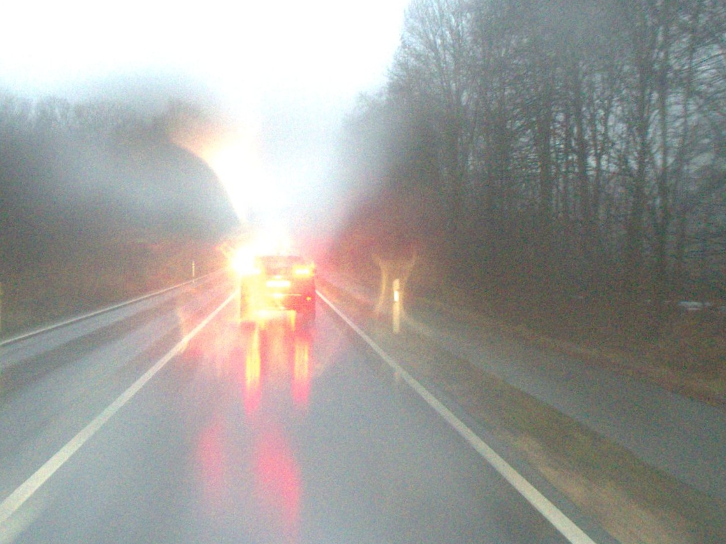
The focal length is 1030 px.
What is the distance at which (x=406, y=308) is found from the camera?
69.6 ft

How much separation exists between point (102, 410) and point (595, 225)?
26307mm

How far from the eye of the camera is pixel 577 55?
38.7m

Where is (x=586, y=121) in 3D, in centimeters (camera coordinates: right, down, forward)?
(728, -471, 3400)

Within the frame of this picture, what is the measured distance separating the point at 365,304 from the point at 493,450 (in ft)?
42.8

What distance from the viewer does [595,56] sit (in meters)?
33.9

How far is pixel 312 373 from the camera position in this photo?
74.6ft

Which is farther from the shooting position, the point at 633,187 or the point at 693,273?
the point at 633,187

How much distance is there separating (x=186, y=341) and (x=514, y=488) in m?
11.1

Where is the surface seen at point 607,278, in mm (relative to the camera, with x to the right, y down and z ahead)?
(7837, 203, 33573)

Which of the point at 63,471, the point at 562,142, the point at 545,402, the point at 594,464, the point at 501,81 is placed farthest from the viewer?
the point at 501,81

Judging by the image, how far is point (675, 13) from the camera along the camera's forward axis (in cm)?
1648

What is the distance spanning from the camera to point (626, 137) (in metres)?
31.6

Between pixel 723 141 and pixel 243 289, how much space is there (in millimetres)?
10962

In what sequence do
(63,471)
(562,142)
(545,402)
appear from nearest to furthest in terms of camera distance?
(63,471), (545,402), (562,142)

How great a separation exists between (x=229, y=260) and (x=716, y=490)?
16112mm

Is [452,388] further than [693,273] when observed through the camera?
No

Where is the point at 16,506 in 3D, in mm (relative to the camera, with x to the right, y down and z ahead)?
(-2124, 1370, 6230)

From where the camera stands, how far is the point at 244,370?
22.5 m

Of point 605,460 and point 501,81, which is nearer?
point 605,460

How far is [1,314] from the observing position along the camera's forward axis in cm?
2052

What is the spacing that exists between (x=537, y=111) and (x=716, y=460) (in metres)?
25.8

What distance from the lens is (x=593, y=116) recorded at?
3269 cm
